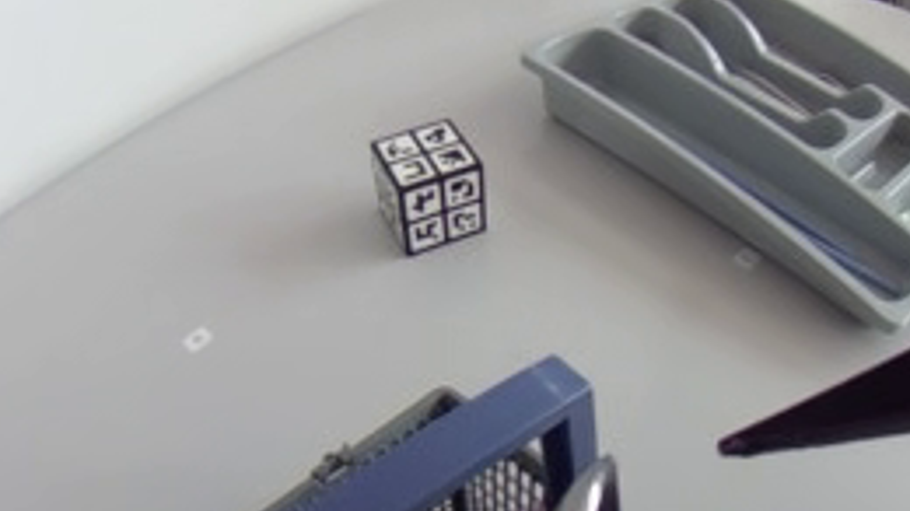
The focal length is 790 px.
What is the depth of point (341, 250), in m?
0.543
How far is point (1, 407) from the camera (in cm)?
44.2
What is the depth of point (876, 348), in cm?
50.2
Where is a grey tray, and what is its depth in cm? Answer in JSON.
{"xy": [789, 92], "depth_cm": 67.7}
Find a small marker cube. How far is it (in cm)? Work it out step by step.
Location: (428, 183)
Edges: (413, 126), (448, 244)
Span in the image = √((448 − 413)² + (244 − 126)²) = 123 px
Physical span ≈ 8.5 cm
Depth = focal length × physical span / span in the image = 790 × 8.5 / 123 = 54.6 cm
